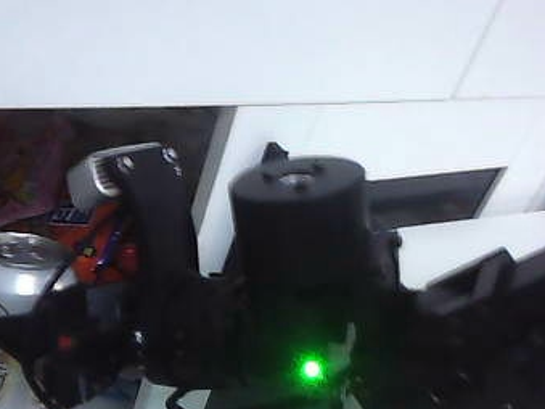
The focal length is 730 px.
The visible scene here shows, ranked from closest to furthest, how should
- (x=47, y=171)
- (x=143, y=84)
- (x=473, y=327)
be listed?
1. (x=473, y=327)
2. (x=143, y=84)
3. (x=47, y=171)

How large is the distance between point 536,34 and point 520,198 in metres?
0.203

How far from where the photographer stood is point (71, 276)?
1.370ft

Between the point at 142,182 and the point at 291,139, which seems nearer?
the point at 142,182

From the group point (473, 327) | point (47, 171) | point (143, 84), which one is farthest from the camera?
point (47, 171)

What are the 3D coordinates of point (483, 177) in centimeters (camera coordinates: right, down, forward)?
(19.4, -2.3, 70.1)

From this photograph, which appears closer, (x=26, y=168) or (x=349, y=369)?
(x=349, y=369)

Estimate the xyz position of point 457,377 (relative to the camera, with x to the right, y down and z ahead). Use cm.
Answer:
(7.4, 6.9, 29.5)

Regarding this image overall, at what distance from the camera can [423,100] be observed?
23.12 inches

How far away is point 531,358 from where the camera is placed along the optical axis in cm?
28.2

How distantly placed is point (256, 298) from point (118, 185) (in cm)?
10.3

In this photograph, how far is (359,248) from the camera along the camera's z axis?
324mm

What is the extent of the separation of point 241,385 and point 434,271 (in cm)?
29.2

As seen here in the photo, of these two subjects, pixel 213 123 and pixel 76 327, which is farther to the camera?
pixel 213 123

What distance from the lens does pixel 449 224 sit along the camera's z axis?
0.680m

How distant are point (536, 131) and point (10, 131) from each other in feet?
2.122

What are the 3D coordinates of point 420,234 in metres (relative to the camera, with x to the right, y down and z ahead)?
(0.129, 0.027, 0.652)

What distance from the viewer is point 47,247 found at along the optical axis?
17.54 inches

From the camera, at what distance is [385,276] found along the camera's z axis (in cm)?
33.9

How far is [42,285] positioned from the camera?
1.339 feet

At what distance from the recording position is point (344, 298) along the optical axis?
0.321 metres

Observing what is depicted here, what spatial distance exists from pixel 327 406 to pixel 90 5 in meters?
0.241

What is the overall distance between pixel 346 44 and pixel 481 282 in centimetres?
23.7
